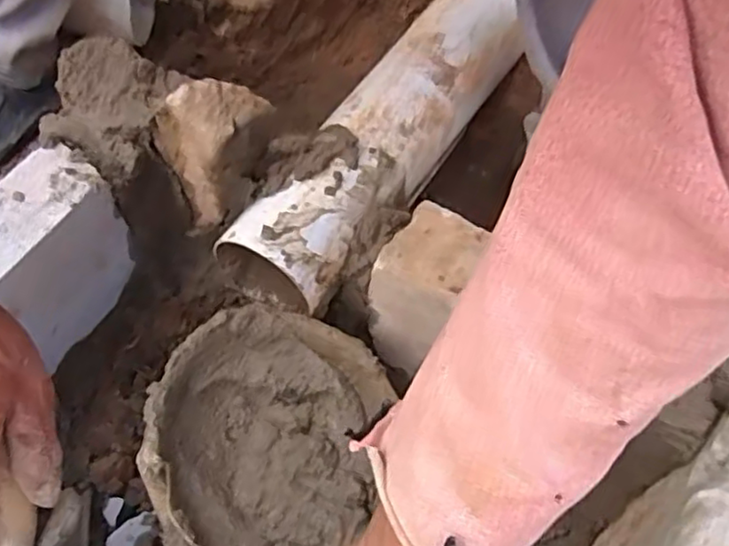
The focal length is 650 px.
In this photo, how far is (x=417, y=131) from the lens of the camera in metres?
0.667

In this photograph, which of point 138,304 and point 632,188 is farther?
point 138,304

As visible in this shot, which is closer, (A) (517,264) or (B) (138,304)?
(A) (517,264)

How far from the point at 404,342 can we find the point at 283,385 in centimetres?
12.4

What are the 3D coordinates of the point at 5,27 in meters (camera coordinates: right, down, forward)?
(-0.365, -0.250, 0.622)

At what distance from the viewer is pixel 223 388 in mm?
593

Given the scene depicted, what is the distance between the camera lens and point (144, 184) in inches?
24.64

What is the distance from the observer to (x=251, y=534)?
53.5 cm

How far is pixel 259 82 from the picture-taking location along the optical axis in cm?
83.8

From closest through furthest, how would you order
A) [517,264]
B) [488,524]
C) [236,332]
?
[517,264] < [488,524] < [236,332]

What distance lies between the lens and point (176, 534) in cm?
48.6

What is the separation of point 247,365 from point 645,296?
1.456 ft

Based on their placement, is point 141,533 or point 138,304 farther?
point 138,304

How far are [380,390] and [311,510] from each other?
0.120 metres

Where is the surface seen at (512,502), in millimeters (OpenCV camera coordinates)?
(54, 87, 257)

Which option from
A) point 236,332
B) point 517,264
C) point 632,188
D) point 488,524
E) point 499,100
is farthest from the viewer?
point 499,100

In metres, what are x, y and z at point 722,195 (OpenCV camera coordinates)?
(0.091, -0.020, 0.195)

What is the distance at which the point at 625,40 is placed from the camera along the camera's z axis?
0.203 meters

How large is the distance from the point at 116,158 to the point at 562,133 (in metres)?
0.476

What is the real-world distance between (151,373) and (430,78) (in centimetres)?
43.0

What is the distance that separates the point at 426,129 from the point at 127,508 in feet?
1.596

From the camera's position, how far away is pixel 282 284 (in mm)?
663

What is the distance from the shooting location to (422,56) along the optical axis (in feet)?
2.297
